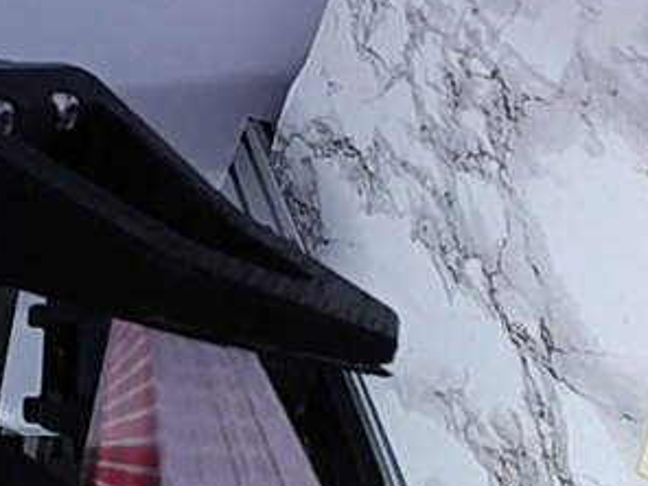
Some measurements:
<question>For this image, determine the depth of the point at (625, 445). In m, please. Round it.</question>
<answer>0.23 m.</answer>
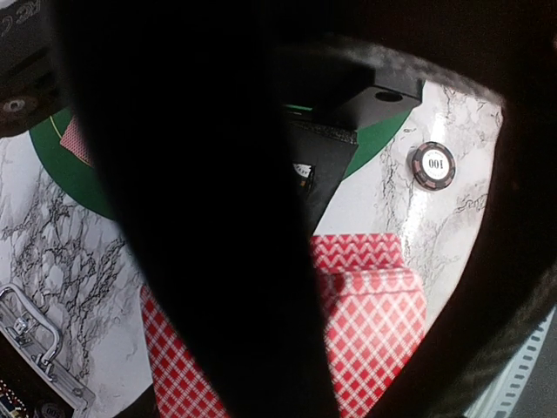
<question>For this image, determine the depth of the point at (61, 298). In m, please. Round it.</question>
<answer>0.22 m.</answer>
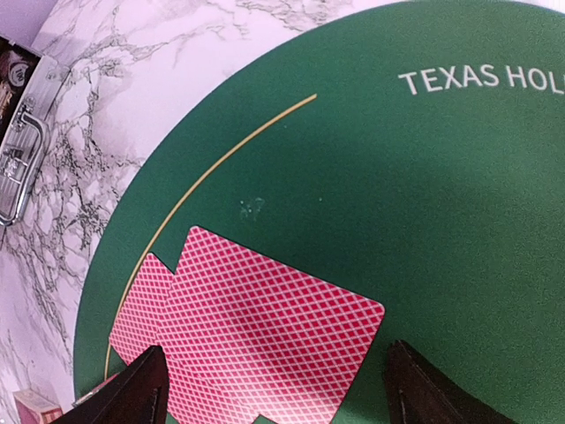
<question>For this image, determine the depth of the point at (515, 144). In m, please. Round it.</question>
<answer>0.09 m.</answer>
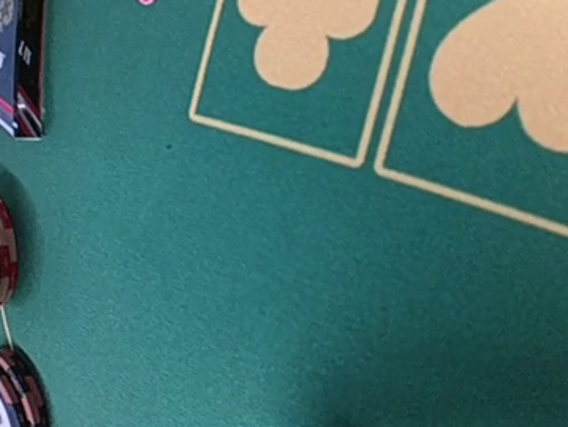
<question>For this image, determine the depth of the point at (37, 70). In m, please. Round it.</question>
<answer>0.15 m.</answer>
